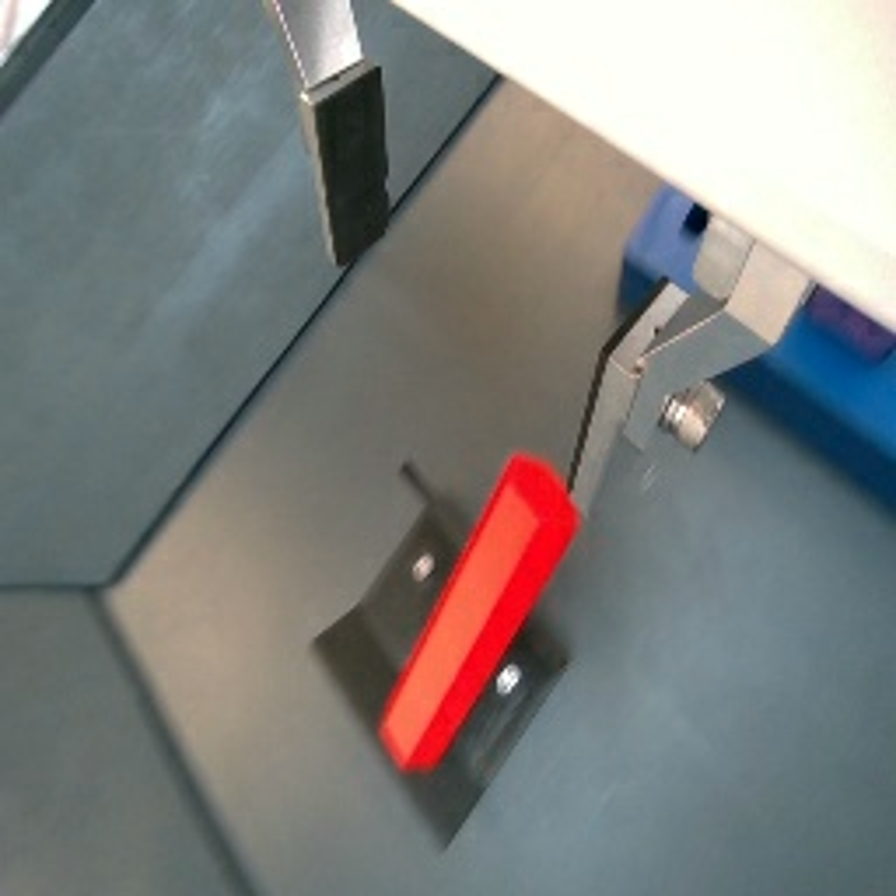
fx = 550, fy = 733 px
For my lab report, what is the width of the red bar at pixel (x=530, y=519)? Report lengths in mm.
38 millimeters
